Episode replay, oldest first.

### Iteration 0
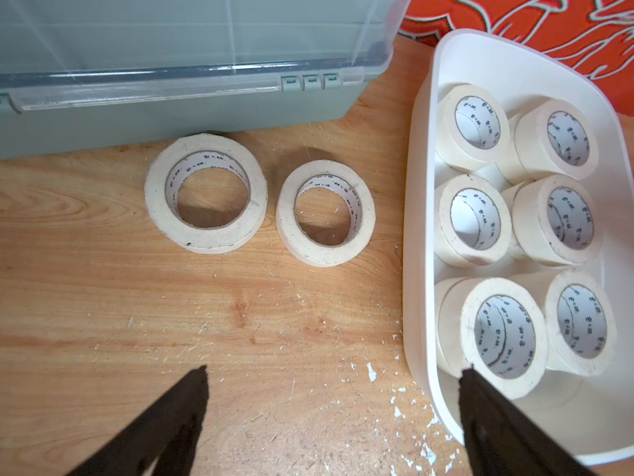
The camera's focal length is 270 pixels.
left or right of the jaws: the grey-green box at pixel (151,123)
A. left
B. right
A

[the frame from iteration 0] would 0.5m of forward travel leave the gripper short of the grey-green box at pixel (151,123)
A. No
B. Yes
A


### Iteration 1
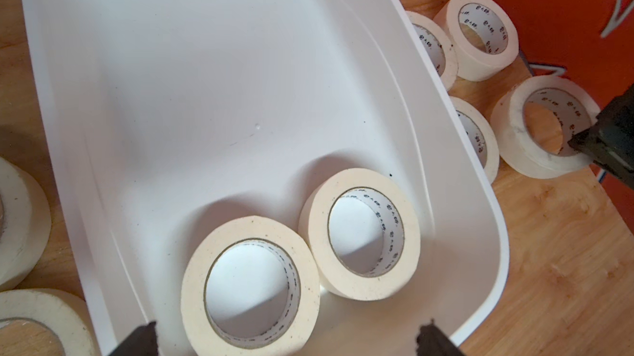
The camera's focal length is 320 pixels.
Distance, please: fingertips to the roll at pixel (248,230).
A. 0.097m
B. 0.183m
B

